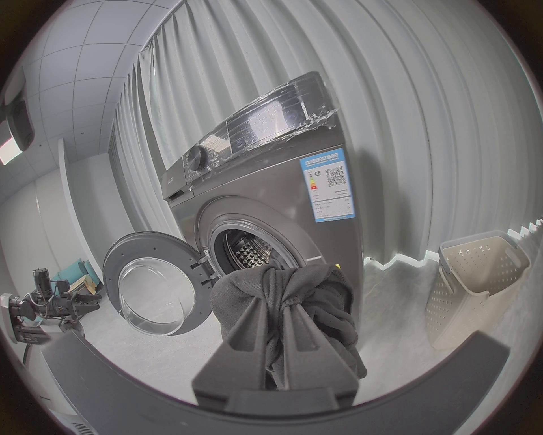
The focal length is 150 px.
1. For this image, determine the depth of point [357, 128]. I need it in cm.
58.3
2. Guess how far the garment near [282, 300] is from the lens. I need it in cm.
7.3
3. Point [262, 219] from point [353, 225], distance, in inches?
7.1
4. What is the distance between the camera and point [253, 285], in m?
0.080
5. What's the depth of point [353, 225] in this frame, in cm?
22.3
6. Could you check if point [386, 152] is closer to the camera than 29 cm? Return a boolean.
false
